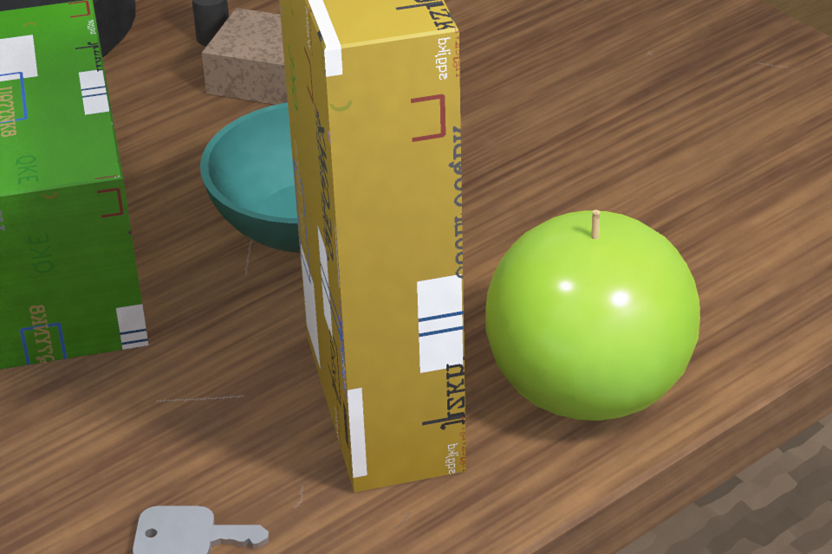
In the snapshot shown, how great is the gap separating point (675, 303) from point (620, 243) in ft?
0.086

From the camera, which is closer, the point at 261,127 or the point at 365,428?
the point at 365,428

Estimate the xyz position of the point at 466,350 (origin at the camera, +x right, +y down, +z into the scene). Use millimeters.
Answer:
(18, 26, 682)

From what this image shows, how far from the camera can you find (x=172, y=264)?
28.60 inches

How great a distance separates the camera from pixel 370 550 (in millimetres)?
607

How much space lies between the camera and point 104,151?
65.4 centimetres

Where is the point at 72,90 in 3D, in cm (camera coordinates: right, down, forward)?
(-12.4, -6.7, 68.5)

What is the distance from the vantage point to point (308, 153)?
1.946 ft

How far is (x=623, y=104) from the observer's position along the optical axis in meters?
0.805

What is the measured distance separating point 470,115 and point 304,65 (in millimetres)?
240

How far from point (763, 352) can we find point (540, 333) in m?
0.105

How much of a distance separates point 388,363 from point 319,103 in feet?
0.302

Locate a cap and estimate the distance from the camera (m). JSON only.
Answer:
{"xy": [209, 18], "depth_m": 0.841}

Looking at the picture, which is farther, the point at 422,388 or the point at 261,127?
the point at 261,127

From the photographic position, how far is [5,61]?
27.63 inches

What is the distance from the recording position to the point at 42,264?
0.656m

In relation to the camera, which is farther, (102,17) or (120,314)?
(102,17)

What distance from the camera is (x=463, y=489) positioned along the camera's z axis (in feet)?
2.058
